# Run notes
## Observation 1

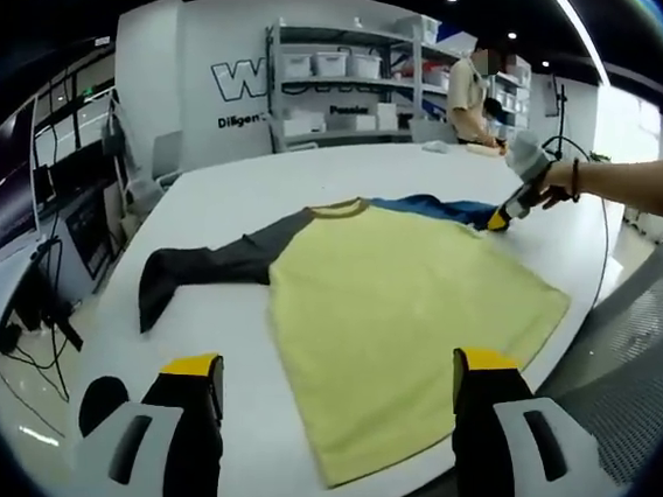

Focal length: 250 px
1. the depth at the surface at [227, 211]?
About 20.1 inches.
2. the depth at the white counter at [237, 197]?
About 22.9 inches.
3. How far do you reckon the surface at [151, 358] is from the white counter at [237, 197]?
About 18.1 inches.
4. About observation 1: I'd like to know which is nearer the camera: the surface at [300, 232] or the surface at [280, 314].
The surface at [280, 314].
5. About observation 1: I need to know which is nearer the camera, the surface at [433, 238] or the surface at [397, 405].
The surface at [397, 405].
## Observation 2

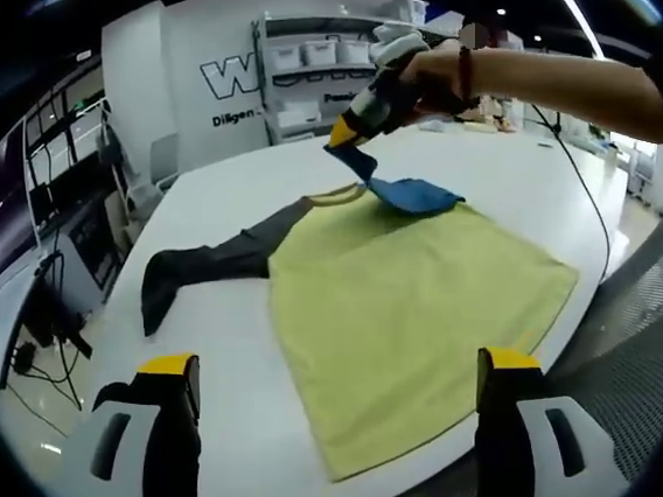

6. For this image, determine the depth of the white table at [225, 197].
About 22.2 inches.
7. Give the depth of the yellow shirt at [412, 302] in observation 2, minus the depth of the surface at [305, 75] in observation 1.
-62.1 inches.
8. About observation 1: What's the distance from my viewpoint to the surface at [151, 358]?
About 7.7 inches.
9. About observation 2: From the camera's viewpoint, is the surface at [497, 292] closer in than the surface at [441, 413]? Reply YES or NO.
NO.
